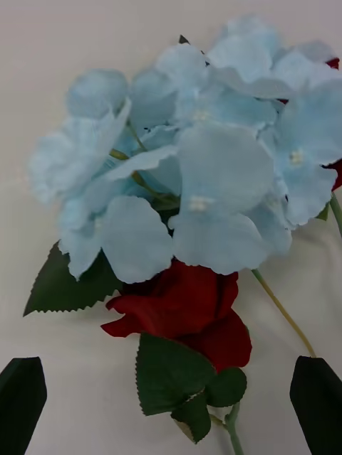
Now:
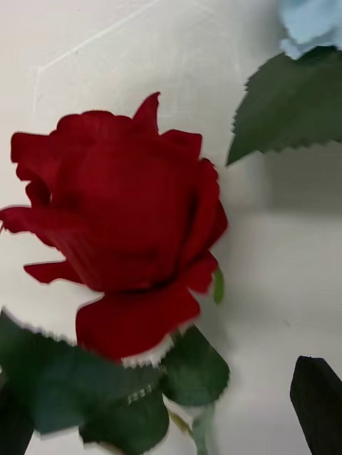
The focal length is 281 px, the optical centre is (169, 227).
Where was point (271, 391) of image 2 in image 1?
[99, 449]
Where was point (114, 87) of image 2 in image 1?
out of view
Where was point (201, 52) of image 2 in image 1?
[32, 221]
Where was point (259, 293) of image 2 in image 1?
[84, 380]
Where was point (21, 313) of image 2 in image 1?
out of view
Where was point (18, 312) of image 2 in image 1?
out of view
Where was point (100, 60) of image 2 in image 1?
out of view
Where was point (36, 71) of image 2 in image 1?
out of view
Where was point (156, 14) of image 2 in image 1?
out of view
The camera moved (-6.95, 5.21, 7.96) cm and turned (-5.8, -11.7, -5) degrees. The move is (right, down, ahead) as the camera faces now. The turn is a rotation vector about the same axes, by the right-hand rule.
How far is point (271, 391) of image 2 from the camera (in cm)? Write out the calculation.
In image 1: (99, 449)
Lens distortion: too large to triangulate
Depth: about 13.6 cm
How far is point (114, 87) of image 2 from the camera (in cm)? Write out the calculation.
In image 1: out of view, so can't triangulate
Depth: about 14.0 cm
